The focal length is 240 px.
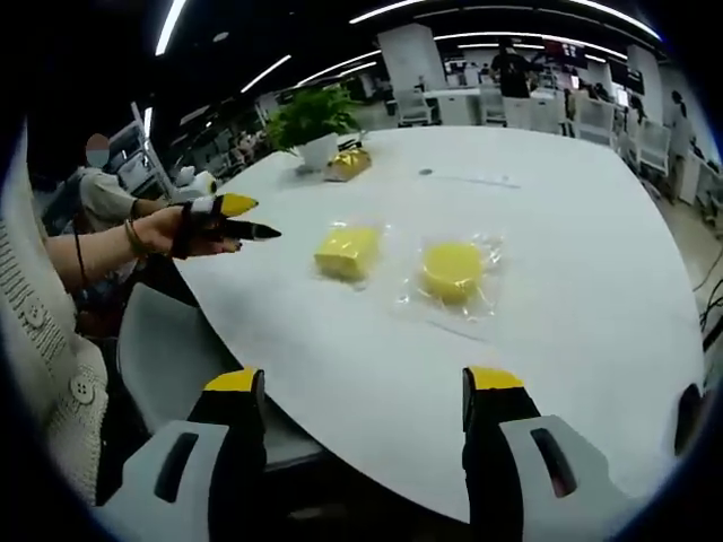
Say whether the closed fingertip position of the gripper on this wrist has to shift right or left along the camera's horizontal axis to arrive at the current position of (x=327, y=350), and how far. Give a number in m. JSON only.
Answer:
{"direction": "left", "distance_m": 0.057}

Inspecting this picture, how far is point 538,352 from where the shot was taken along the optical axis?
196 millimetres

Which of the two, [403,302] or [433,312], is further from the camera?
[403,302]

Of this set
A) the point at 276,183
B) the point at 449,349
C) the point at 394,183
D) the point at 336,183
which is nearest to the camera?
the point at 449,349

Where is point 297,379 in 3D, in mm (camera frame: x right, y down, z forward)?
(-82, 140, 266)

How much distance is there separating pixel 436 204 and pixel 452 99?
115.27 inches

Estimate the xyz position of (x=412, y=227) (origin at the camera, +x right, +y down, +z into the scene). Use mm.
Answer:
(90, -73, 424)

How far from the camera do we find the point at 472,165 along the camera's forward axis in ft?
1.825

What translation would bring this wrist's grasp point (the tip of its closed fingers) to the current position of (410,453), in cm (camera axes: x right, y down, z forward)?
(3.3, 11.9, 4.3)

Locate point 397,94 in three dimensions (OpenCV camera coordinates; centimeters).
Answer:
(48.9, -251.7, 278.0)

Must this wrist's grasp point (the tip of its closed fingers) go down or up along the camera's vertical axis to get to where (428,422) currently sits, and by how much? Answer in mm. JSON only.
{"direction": "down", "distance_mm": 95}

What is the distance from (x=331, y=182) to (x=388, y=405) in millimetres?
675

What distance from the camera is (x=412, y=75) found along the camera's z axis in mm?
3822

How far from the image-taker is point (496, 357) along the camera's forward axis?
0.214 metres

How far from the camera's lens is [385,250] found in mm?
399

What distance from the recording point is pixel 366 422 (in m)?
0.207

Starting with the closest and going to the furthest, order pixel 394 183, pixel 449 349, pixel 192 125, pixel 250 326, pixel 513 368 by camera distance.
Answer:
1. pixel 513 368
2. pixel 449 349
3. pixel 250 326
4. pixel 394 183
5. pixel 192 125

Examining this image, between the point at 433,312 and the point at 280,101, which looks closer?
the point at 433,312

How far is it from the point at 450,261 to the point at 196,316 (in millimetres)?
499

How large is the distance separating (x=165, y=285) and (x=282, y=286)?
981 millimetres

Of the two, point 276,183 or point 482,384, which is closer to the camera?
point 482,384

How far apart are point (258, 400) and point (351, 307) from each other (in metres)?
0.250

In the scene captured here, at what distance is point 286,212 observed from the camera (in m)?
0.654

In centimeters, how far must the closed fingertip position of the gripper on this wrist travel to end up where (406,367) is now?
13.1

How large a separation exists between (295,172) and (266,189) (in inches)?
6.11

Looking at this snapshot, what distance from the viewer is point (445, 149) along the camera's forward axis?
2.293 feet

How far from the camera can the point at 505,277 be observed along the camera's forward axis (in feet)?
0.931
